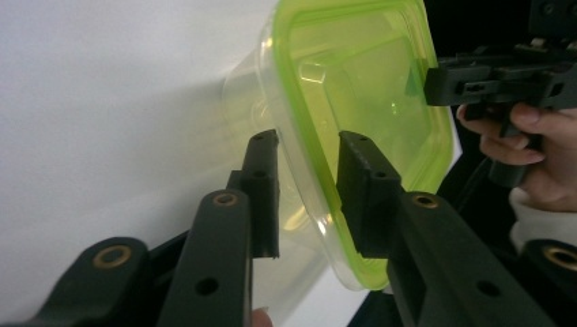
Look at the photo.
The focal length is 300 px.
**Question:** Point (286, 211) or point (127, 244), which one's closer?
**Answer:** Point (127, 244) sits closer.

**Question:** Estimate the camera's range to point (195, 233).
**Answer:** Roughly 0.061 metres from the viewpoint.

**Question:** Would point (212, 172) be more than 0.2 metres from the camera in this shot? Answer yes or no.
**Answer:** no

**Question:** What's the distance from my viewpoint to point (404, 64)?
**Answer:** Approximately 0.186 metres.

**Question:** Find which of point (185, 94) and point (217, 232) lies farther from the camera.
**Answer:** That's point (185, 94).

